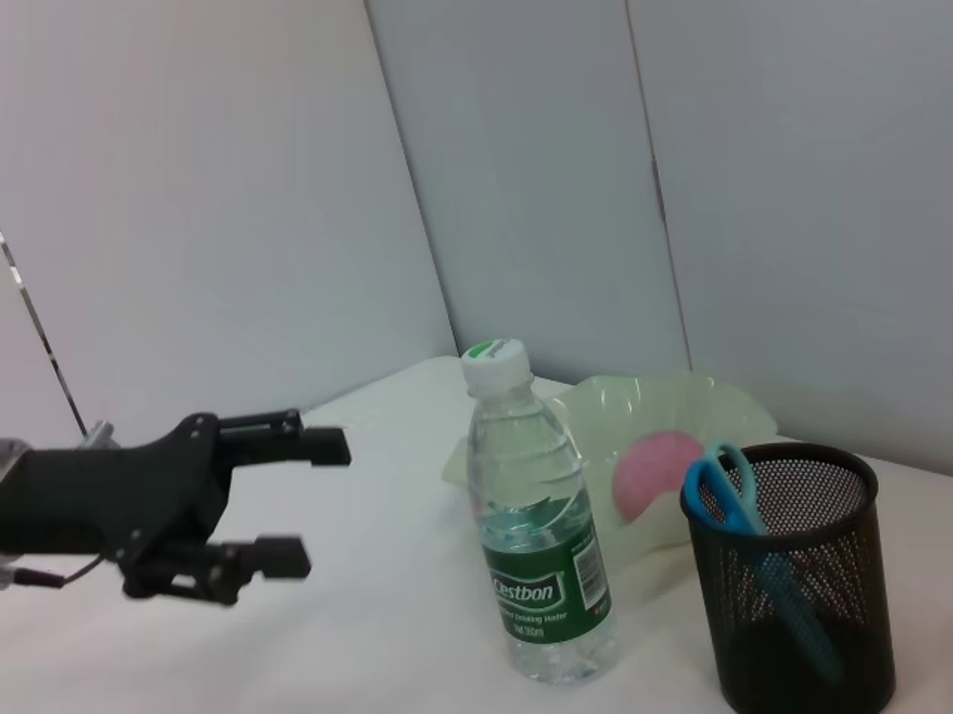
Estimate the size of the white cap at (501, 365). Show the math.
Physical size: about 3.0 cm
Edges: (465, 374), (527, 359)
Size in pixels = sqrt((527 - 465)^2 + (374 - 359)^2) = 64 px
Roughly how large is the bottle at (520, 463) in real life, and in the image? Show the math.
Physical size: about 18.1 cm
Edges: (490, 341), (575, 680)
Size in pixels = sqrt((575 - 490)^2 + (680 - 341)^2) = 349 px
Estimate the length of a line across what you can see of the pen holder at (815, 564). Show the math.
Physical size: about 7.5 cm
Edges: (701, 590), (882, 573)
Size in pixels = sqrt((882 - 701)^2 + (590 - 573)^2) = 182 px
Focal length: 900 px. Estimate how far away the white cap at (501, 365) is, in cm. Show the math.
Distance = focal length * physical size / size in pixels = 900 * 3.0 / 64 = 42.2 cm
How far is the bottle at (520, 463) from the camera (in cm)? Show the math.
Distance = focal length * physical size / size in pixels = 900 * 18.1 / 349 = 46.7 cm
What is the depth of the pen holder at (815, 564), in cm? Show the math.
Distance = focal length * physical size / size in pixels = 900 * 7.5 / 182 = 37.1 cm
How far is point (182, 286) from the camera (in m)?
0.884
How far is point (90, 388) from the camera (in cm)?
85.9
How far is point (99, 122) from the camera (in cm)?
81.9
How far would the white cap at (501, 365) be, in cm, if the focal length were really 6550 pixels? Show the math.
Distance = focal length * physical size / size in pixels = 6550 * 3.0 / 64 = 307.0 cm
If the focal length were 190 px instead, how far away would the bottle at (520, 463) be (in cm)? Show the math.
Distance = focal length * physical size / size in pixels = 190 * 18.1 / 349 = 9.9 cm
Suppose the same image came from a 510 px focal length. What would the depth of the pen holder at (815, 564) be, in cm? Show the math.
Distance = focal length * physical size / size in pixels = 510 * 7.5 / 182 = 21.0 cm
